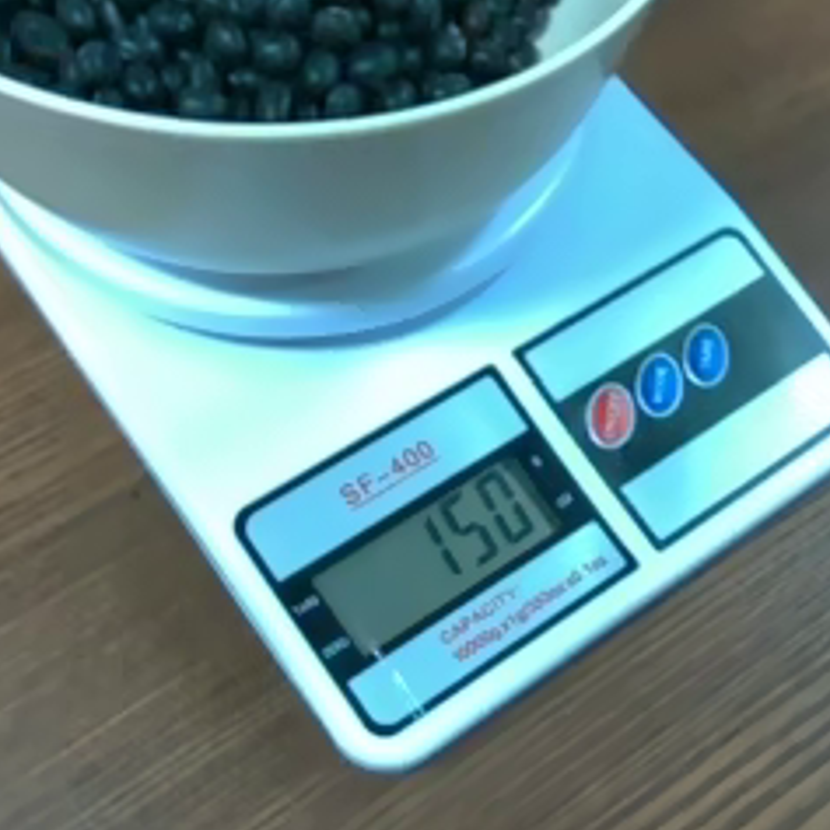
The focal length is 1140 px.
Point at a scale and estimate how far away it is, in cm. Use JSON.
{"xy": [464, 436], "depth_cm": 24.7}
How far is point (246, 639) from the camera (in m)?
0.248
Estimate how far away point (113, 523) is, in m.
0.253
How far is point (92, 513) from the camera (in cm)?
25.3
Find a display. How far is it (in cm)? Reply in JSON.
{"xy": [488, 523], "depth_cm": 24.3}
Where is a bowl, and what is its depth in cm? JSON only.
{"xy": [229, 197], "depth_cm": 18.3}
